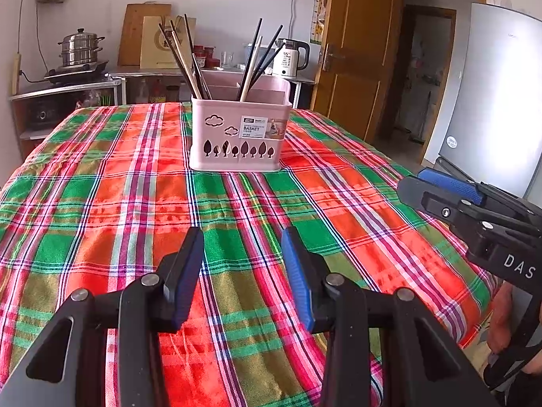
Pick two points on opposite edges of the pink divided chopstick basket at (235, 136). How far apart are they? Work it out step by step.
Physical size ≈ 13.9 cm
Edges: (192, 120), (286, 124)
Size in the image = √((286 − 192)² + (124 − 120)²) = 94 px
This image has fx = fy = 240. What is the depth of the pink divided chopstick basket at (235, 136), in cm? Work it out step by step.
Depth = focal length × physical size ÷ size in the image = 240 × 13.9 ÷ 94 = 35.5 cm
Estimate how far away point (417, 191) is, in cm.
12.2
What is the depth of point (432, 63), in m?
2.660
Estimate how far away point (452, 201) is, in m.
0.101
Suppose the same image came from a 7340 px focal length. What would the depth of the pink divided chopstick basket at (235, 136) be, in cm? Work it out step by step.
Depth = focal length × physical size ÷ size in the image = 7340 × 13.9 ÷ 94 = 1085.4 cm
